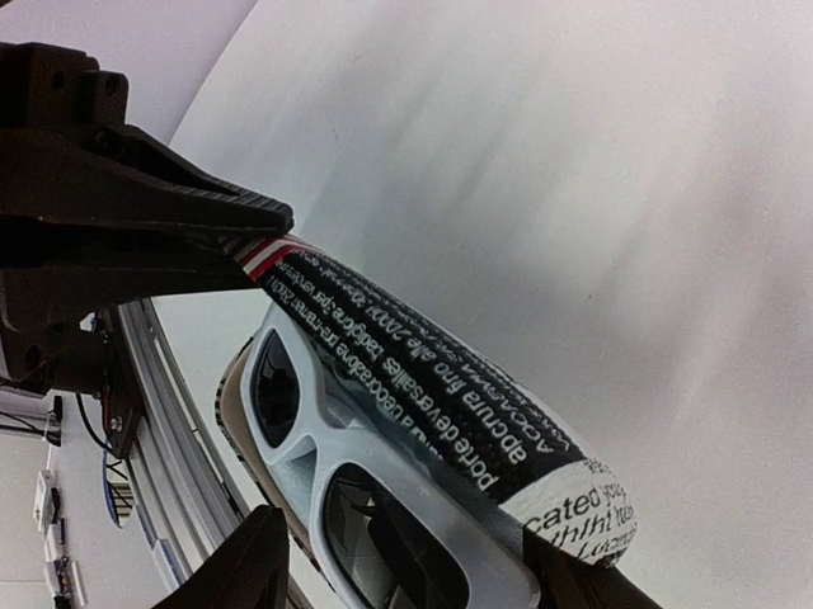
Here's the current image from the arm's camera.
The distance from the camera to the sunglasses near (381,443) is 9.4 cm.
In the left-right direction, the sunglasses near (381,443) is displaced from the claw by 0.3 cm to the left.
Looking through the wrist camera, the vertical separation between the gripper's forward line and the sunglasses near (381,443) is 1.9 cm up.
